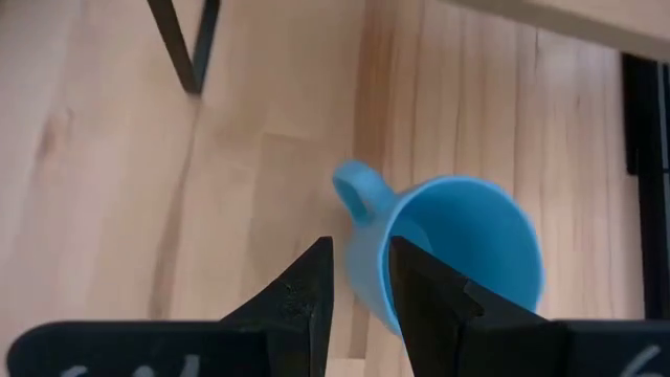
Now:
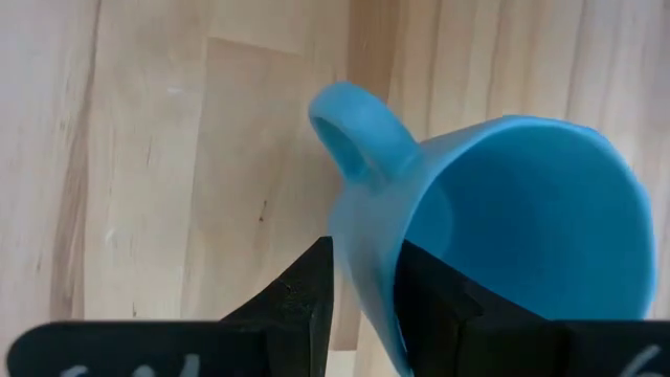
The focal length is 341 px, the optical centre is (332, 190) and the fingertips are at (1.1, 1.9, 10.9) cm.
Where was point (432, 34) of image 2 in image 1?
[411, 124]
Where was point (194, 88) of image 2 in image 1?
[253, 165]
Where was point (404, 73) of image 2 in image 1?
[393, 151]
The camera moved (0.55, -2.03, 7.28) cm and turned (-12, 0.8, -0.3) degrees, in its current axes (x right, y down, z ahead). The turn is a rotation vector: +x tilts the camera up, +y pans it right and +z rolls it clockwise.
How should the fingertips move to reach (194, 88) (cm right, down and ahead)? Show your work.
Same point in image 1: (253, 165)
Lens distortion: small
Corrected for the turn = (253, 165) rotated by (12, -0.8, 0.3) degrees = (245, 90)
Disparity in x = 245 - 194 = 51 px
Pixels from centre = 245 - 332 = -87 px
Depth = (focal length * move right - pixels from centre * move ahead) / disparity = (341 * 0.55 - (-87) * 7.28) / 51 = (187.55 - (-633.36)) / 51 = 820.91 / 51 = 16.1 cm
Right of the camera = (x - centre x) * depth / focal length = (194 - 332) * 16.1 / 341 = -6.5 cm
Down from the camera = (y - centre y) * depth / focal length = (88 - 190) * 16.1 / 341 = -4.8 cm
Offset = (right, down, depth) - fingertips = (-6.5, -4.8, 16.1) - (1.1, 1.9, 10.9) = (-7.6, -6.7, 5.2) cm
Between the fingers? no
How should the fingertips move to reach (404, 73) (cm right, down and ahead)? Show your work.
Same point in image 1: (393, 151)
Lens distortion: small
Corrected for the turn = (393, 151) rotated by (12, -0.8, 0.3) degrees = (391, 76)
Disparity in x = 391 - 404 = -13 px
Pixels from centre = 391 - 332 = 59 px
Depth = (focal length * move right - pixels from centre * move ahead) / disparity = (341 * 0.55 - 59 * 7.28) / (-13) = (187.55 - 429.52) / (-13) = -241.97 / (-13) = 18.6 cm
Right of the camera = (x - centre x) * depth / focal length = (404 - 332) * 18.6 / 341 = 3.9 cm
Down from the camera = (y - centre y) * depth / focal length = (73 - 190) * 18.6 / 341 = -6.4 cm
Offset = (right, down, depth) - fingertips = (3.9, -6.4, 18.6) - (1.1, 1.9, 10.9) = (2.8, -8.3, 7.7) cm
Between the fingers? no
